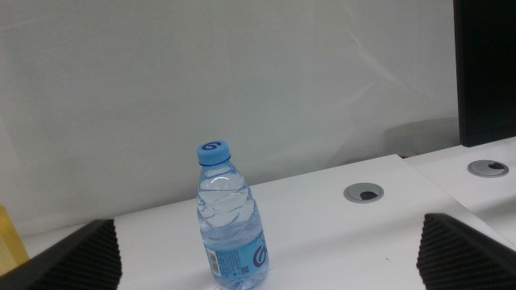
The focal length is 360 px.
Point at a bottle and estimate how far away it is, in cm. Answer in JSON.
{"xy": [228, 214], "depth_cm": 37.2}
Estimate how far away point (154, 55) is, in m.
0.550
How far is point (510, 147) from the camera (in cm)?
66.4
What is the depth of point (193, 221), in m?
0.574
